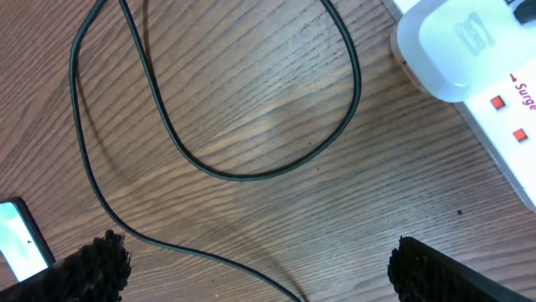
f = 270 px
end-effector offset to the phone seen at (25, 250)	left 0.294 m, down 0.177 m, forward 0.174 m
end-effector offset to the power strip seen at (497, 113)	right 0.127 m, up 0.028 m, forward 0.071 m
